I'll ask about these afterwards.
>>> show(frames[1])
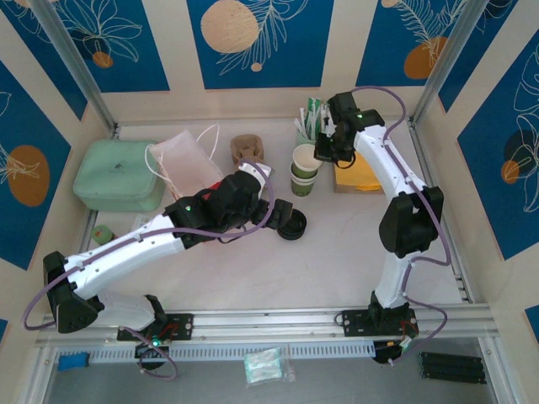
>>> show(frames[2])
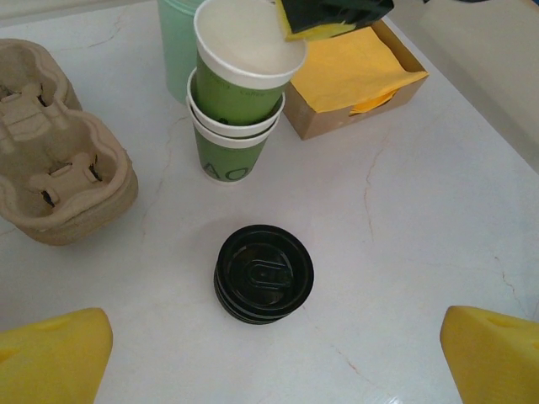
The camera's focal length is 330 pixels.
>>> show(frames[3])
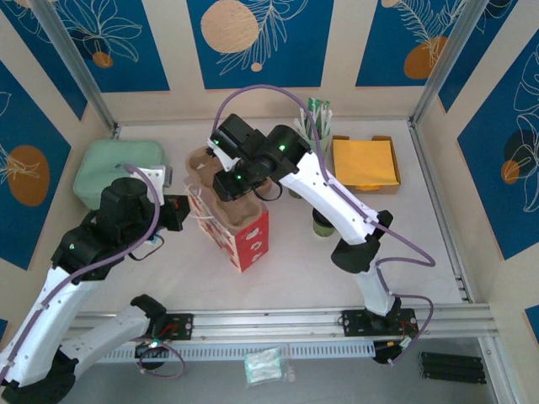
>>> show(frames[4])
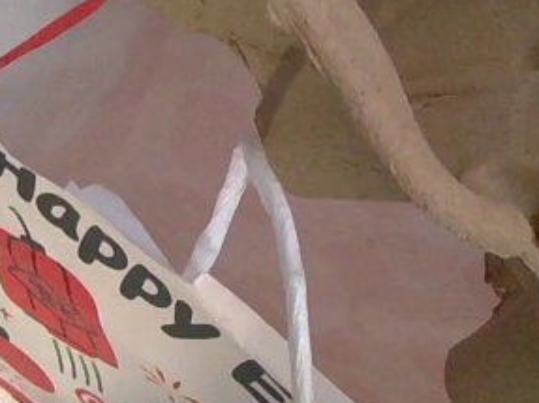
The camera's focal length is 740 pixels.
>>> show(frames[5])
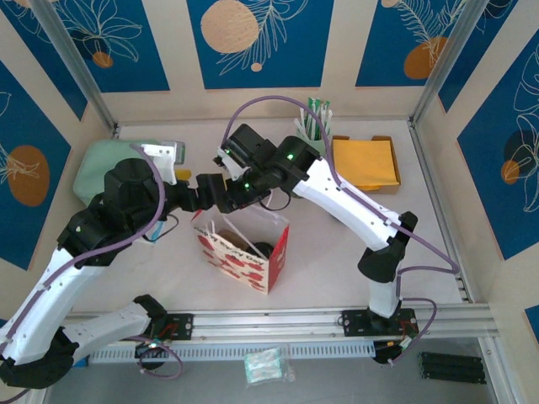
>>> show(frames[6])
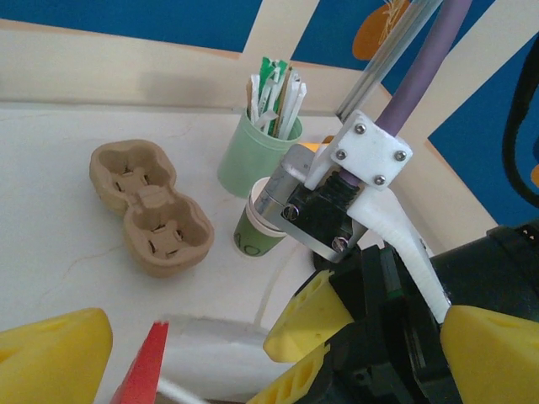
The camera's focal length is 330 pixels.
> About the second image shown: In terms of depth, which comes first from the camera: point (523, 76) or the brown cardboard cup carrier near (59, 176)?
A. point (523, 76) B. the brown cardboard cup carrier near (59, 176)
B.
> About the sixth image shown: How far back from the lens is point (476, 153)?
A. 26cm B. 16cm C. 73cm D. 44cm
C.
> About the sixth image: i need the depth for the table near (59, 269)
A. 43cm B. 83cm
A.
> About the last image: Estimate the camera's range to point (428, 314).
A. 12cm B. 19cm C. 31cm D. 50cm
A.
